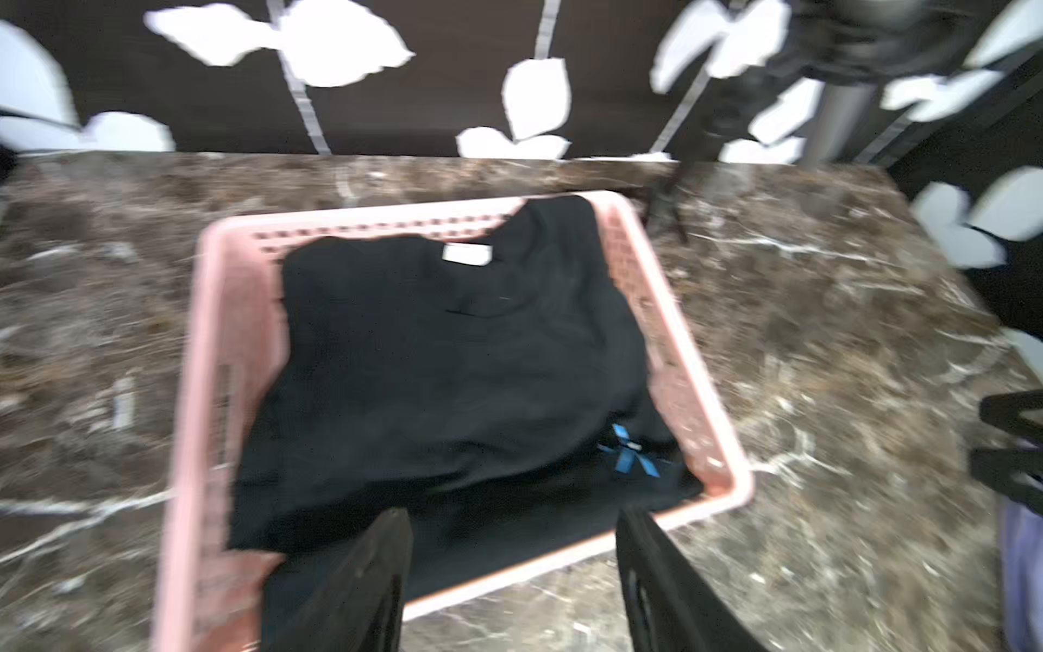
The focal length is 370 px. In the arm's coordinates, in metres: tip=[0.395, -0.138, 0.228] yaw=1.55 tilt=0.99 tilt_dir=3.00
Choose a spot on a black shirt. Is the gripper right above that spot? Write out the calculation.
Black shirt: at (440, 367)
Going straight down, the gripper lands at: (473, 531)
Offset right in the picture ≈ -0.026 m
Offset up in the picture ≈ 0.102 m
Picture right, in the arm's axes = (cos(yaw), sin(yaw)) = (cos(1.55), sin(1.55)) = (0.021, 1.000)
Picture up, in the arm's axes = (-sin(yaw), cos(yaw)) = (-1.000, 0.021)
Move = offset right × picture right + offset up × picture up = -0.026 × (0.021, 1.000) + 0.102 × (-1.000, 0.021) = (-0.103, -0.024) m
Target = tip + move = (0.395, -0.138) + (-0.103, -0.024) = (0.292, -0.162) m
Distance to move = √((-0.103)² + (-0.024)²) = 0.106 m
Lined up (within 0.02 m)? 0.106 ≥ 0.02, so no
